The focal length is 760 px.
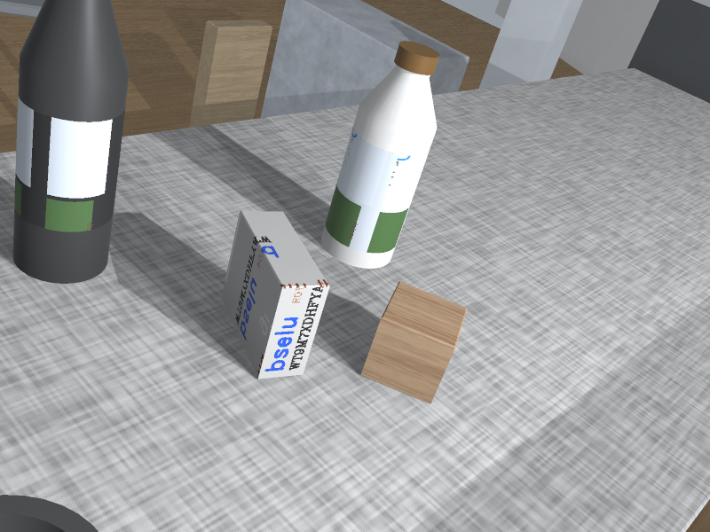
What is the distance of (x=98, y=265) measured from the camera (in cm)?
50.5

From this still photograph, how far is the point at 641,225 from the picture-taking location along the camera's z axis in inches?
32.67

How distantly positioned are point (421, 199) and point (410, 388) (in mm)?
289

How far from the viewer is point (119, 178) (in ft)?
2.033

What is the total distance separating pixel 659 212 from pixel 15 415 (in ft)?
2.386

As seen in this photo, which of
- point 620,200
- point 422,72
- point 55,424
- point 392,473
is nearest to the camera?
point 55,424

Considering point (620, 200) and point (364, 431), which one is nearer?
point (364, 431)

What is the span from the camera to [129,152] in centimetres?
65.9

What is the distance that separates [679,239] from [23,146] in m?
0.665

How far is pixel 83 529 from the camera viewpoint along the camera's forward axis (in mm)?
325

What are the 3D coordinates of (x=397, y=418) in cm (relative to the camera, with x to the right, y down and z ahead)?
(2.6, 9.4, 47.1)

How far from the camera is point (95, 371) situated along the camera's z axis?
0.436 meters

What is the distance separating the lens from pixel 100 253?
0.500 m

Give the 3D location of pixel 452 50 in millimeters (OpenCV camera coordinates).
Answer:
(292, -646, 2288)

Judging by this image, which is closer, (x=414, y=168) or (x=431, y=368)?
(x=431, y=368)

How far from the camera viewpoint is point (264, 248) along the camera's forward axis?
0.458m

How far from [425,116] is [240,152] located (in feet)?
0.757

